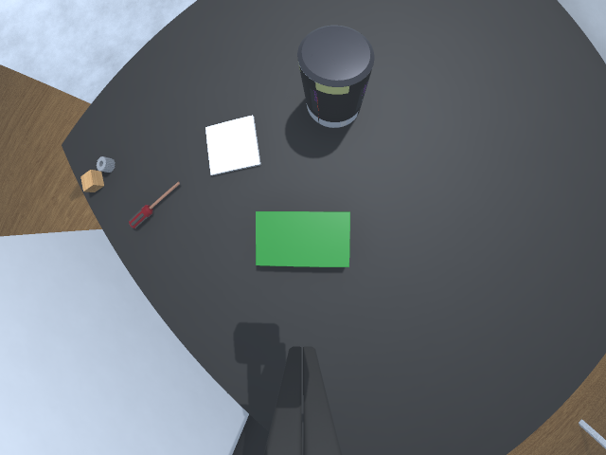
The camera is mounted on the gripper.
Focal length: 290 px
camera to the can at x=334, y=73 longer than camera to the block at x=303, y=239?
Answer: No.
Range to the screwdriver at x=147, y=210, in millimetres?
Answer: It's roughly 339 mm from the lens.
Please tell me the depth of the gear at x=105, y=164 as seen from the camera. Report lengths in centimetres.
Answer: Close to 33.7 cm.
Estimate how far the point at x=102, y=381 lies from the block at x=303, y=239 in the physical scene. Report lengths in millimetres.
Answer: 512 mm
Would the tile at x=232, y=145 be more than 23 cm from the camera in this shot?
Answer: Yes.
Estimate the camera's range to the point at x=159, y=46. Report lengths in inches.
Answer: 13.6 in, roughly.
